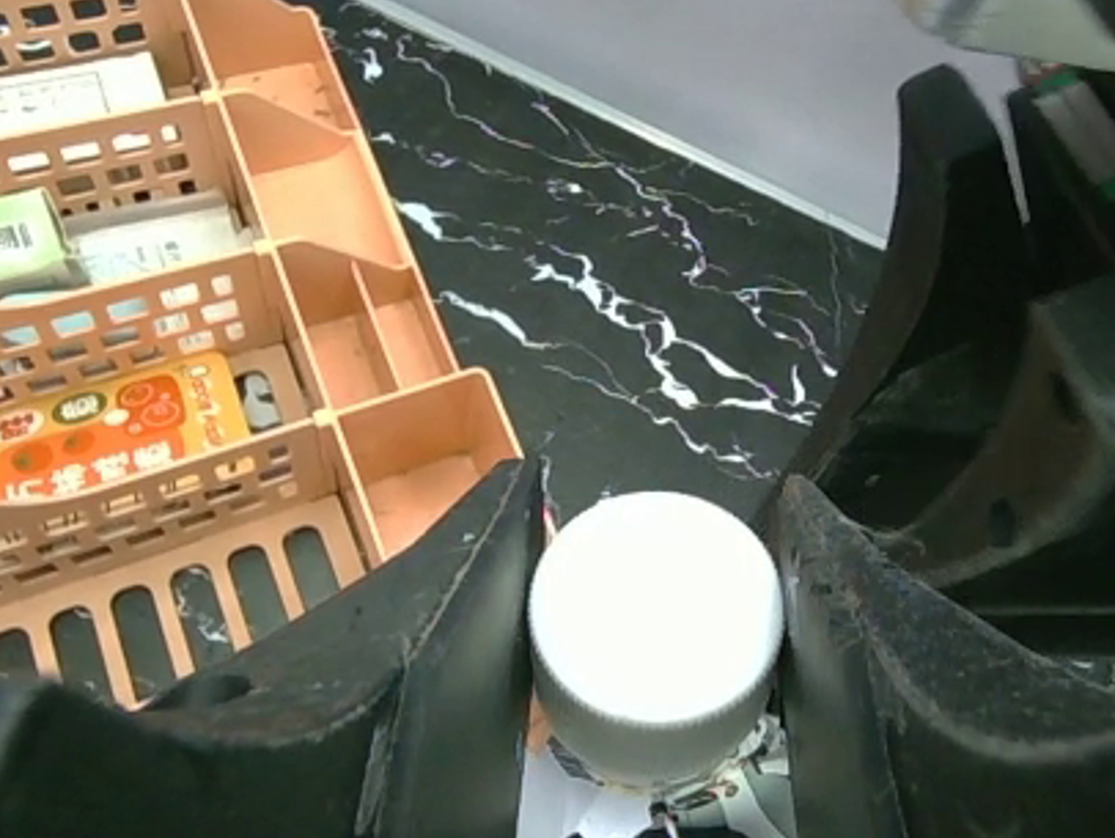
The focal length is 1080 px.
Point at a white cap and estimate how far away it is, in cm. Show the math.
Pixel: (654, 594)
Opposite edges: (642, 493), (674, 782)
Size in pixels = √((674 - 642)² + (782 - 493)²) = 291 px
Real size ≈ 3.3 cm
Depth = focal length × real size / size in pixels = 1080 × 3.3 / 291 = 12.2 cm
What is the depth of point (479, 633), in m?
0.098
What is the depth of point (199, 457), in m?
0.393
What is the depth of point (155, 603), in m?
0.448
